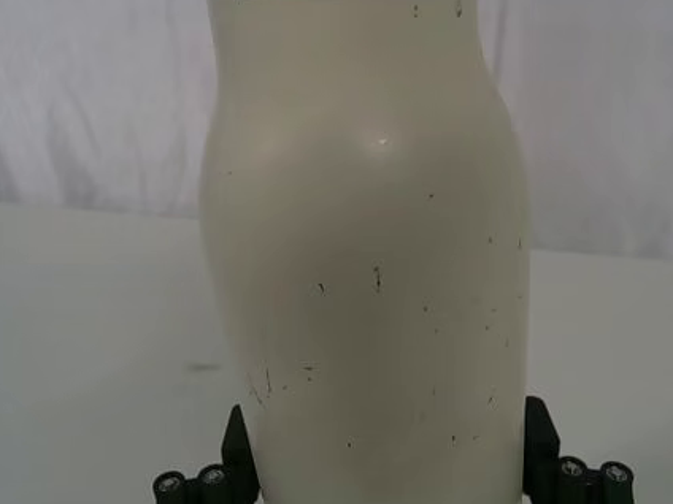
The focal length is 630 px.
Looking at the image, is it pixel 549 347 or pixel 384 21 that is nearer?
pixel 384 21

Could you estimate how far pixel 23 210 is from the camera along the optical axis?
2.039 ft

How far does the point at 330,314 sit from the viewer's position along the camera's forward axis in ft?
0.366

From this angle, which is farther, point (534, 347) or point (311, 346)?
point (534, 347)

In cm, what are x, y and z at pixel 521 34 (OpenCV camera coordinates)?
(12.4, -14.7, 40.6)

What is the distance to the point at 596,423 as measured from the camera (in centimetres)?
28.6

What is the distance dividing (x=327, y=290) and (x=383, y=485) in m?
0.050

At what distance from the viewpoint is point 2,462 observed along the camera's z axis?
12.42 inches

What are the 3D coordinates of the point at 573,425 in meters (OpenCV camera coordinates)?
(0.110, 0.080, 0.287)

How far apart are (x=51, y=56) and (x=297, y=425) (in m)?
0.548

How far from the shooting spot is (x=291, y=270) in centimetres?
10.9

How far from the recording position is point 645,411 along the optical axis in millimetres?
289

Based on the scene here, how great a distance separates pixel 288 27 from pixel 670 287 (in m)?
0.354

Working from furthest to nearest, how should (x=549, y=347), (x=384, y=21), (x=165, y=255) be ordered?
(x=165, y=255) → (x=549, y=347) → (x=384, y=21)

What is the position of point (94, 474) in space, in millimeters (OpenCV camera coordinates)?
(-112, 103, 300)

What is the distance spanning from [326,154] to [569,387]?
254 mm

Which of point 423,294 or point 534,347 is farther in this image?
point 534,347

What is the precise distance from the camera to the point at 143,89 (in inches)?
21.53

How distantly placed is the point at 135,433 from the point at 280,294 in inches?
9.54

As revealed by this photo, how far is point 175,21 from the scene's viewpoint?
1.651 feet

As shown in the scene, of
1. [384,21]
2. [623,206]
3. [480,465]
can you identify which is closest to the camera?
[384,21]

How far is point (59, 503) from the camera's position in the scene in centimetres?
28.7

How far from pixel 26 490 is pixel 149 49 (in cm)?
36.1
